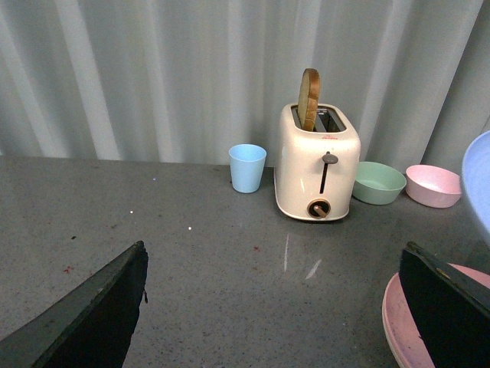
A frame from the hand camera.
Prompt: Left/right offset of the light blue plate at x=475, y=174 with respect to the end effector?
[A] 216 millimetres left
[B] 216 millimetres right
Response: [B] 216 millimetres right

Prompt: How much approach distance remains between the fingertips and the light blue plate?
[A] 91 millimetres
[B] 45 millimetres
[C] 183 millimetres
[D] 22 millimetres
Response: [C] 183 millimetres

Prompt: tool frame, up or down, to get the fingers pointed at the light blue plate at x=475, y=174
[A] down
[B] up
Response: [A] down

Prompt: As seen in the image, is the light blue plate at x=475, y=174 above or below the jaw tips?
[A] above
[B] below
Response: [A] above

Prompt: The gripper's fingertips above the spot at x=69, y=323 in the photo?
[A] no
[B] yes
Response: [B] yes

